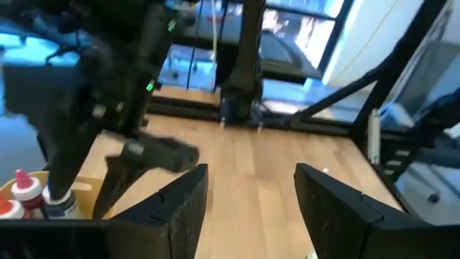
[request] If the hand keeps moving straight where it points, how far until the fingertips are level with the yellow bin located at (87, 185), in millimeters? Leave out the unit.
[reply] 202
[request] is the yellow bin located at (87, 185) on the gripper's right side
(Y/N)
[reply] N
